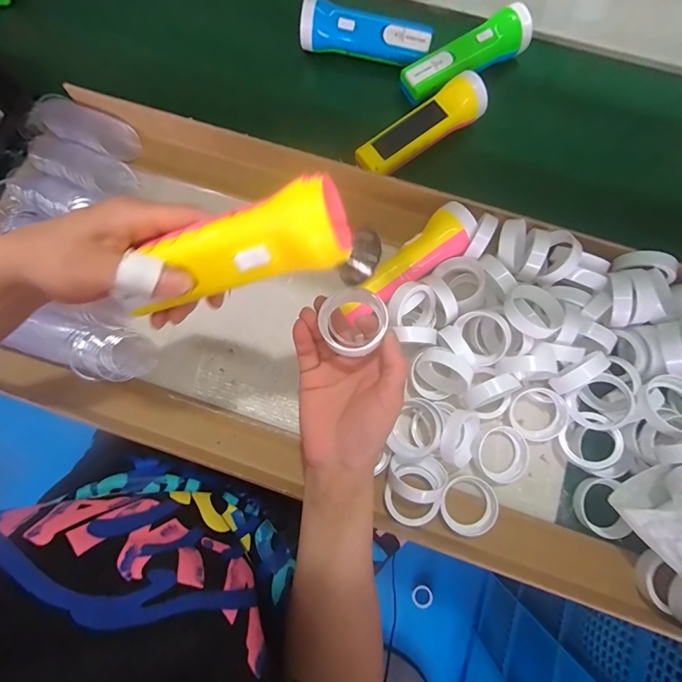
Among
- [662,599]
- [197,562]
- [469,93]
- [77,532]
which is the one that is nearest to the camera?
[77,532]

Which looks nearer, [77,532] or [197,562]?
[77,532]

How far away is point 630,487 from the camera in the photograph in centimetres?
33.1

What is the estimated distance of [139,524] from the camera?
10.36 inches

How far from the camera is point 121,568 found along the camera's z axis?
224 millimetres

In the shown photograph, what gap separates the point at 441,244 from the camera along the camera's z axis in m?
0.374

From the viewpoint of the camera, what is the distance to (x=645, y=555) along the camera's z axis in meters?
0.345

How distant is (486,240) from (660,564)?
1.103 ft

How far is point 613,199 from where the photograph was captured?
45.7 centimetres

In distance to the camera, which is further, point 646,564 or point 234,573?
point 646,564

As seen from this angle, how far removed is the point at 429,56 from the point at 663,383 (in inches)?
17.32

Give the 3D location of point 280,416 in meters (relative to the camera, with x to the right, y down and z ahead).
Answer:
(-0.063, 0.079, 0.386)

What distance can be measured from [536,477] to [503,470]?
0.117 ft

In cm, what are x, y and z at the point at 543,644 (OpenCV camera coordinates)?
(37.6, 56.4, 68.8)

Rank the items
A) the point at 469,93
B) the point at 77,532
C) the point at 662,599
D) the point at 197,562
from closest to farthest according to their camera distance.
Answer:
the point at 77,532
the point at 197,562
the point at 662,599
the point at 469,93

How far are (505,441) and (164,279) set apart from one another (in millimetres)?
355

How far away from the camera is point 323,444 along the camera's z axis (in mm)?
287

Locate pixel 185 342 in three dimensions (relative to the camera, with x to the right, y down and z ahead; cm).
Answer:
(-17.1, 0.2, 40.6)

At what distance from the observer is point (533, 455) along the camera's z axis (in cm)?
37.9

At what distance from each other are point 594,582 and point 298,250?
44.4 centimetres

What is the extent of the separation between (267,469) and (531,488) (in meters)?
0.265

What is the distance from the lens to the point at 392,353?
28.1 centimetres
